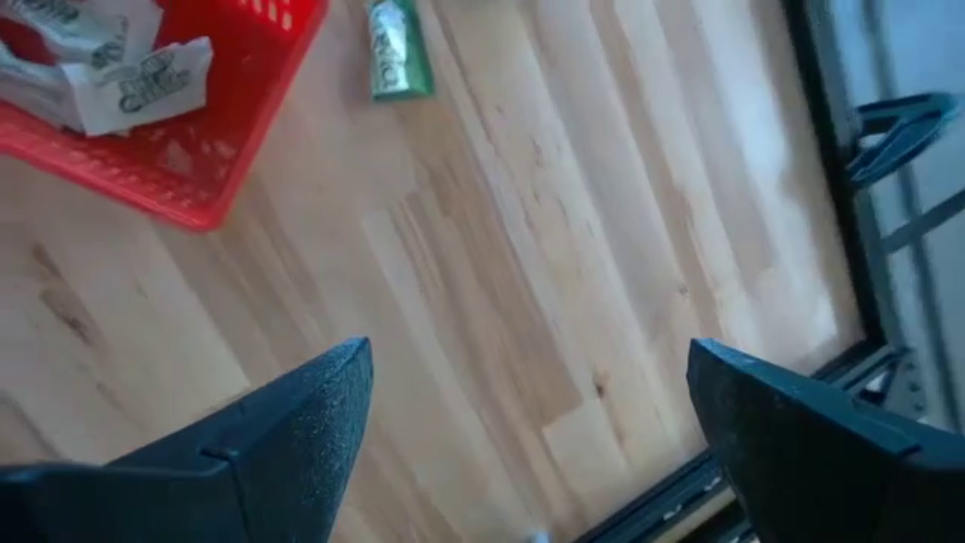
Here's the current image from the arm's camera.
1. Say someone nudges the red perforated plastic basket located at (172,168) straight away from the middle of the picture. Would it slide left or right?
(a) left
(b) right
(a) left
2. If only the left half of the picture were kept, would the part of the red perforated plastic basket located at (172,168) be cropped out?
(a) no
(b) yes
(a) no
